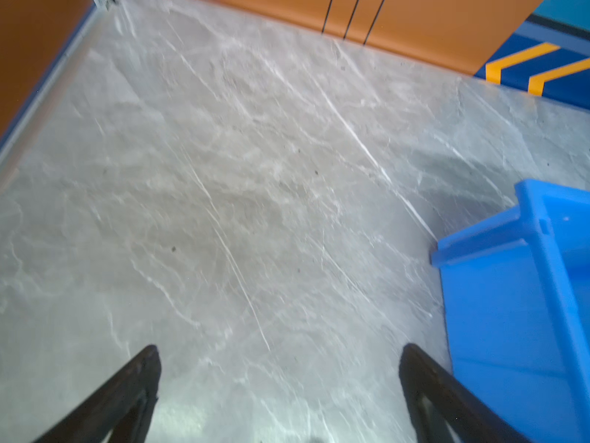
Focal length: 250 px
Compute the depth of point x=299, y=138 in camera coordinates.
(A) 0.308 meters
(B) 0.186 meters
(C) 0.508 meters
(D) 0.840 meters
=> A
Compute the depth of point x=532, y=402 in camera coordinates.
(A) 0.107 meters
(B) 0.065 meters
(C) 0.177 meters
(D) 0.291 meters
=> C
Compute the depth of point x=325, y=84 in camera coordinates.
(A) 0.208 meters
(B) 0.347 meters
(C) 0.580 meters
(D) 0.967 meters
=> B
Compute the depth of point x=309, y=383 in camera coordinates.
(A) 0.036 meters
(B) 0.120 meters
(C) 0.221 meters
(D) 0.065 meters
=> C
Compute the depth of point x=248, y=94 in camera coordinates.
(A) 0.067 meters
(B) 0.031 meters
(C) 0.315 meters
(D) 0.145 meters
=> C
Compute the depth of point x=62, y=398 in camera coordinates.
(A) 0.039 meters
(B) 0.065 meters
(C) 0.184 meters
(D) 0.109 meters
=> C
How long would a straight line from point x=325, y=84 to point x=424, y=186 be?
(A) 0.381 meters
(B) 0.186 meters
(C) 0.091 meters
=> B
What's the camera's distance to point x=424, y=186?
(A) 0.067 meters
(B) 0.147 meters
(C) 0.700 meters
(D) 0.320 meters
=> D
